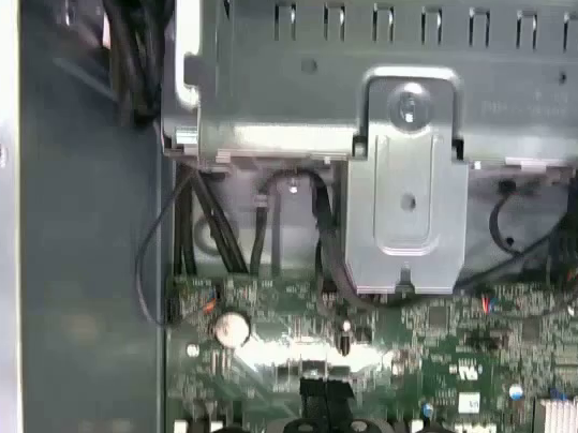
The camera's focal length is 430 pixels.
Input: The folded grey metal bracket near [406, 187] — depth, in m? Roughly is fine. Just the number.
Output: 0.17
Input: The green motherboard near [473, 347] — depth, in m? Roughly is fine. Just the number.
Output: 0.26
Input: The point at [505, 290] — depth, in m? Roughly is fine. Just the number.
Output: 0.26
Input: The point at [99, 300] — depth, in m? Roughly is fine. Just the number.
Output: 0.16
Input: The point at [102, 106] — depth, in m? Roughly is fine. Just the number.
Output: 0.16
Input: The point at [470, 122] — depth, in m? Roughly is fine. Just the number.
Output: 0.17
